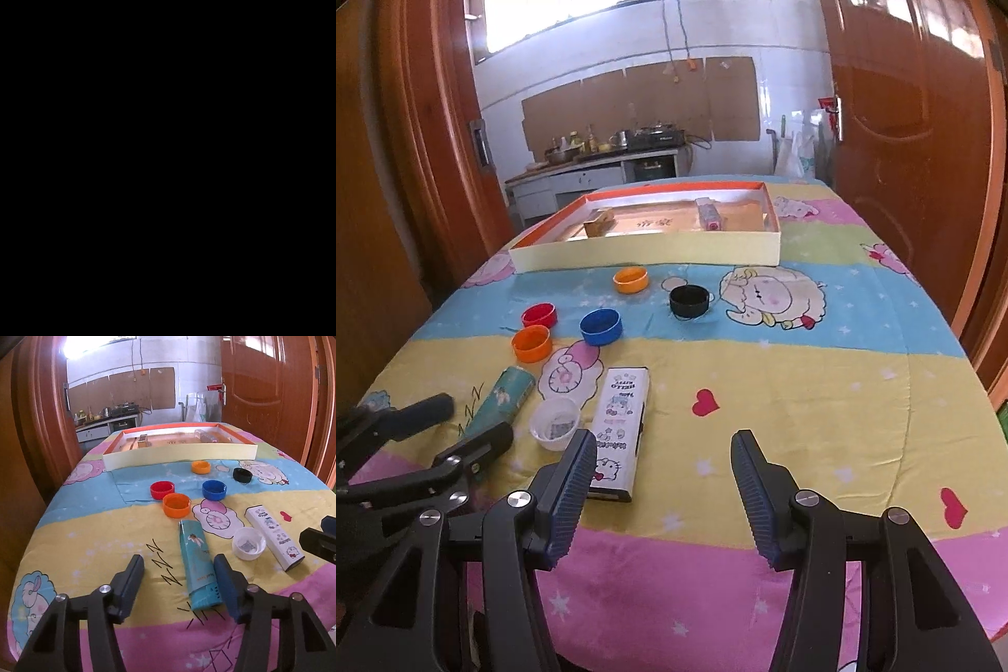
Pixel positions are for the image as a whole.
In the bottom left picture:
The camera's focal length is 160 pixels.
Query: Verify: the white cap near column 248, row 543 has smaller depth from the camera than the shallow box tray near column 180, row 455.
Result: yep
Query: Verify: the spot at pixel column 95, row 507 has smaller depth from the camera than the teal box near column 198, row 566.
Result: nope
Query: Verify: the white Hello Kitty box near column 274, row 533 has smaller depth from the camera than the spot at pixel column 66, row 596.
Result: nope
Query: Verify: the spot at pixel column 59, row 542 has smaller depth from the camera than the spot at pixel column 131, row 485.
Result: yep
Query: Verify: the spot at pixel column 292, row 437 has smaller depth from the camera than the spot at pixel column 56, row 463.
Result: nope
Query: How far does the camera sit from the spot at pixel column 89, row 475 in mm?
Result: 272
